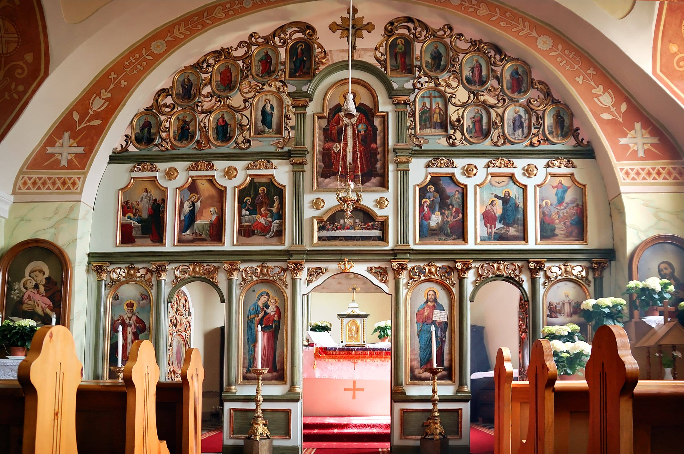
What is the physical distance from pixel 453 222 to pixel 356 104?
2.47 m

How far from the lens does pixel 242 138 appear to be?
10805 millimetres

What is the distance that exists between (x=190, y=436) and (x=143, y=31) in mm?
7242

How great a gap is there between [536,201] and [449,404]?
340 centimetres

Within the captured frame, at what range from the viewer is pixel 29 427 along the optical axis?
3.94 metres

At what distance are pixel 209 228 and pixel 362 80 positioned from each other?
3.43m

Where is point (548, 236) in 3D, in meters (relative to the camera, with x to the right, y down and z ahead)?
(3.20, 0.15, 10.28)

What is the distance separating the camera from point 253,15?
34.8 ft

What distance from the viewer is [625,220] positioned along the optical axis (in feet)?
32.2

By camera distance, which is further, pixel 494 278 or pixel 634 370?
pixel 494 278

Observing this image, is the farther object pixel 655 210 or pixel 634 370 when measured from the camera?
pixel 655 210

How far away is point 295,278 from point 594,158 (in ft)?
16.5

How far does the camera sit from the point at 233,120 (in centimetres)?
1085

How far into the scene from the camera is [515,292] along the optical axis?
46.1 ft

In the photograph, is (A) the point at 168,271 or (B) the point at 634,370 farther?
(A) the point at 168,271

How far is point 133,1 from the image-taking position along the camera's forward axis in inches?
392

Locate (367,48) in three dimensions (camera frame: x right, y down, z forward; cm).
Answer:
(47, -329, 1223)

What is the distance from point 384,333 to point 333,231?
3632mm

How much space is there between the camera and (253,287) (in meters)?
10.5

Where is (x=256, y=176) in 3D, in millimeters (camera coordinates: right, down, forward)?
(-1365, -801, 10633)

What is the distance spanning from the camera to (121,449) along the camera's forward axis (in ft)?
16.0
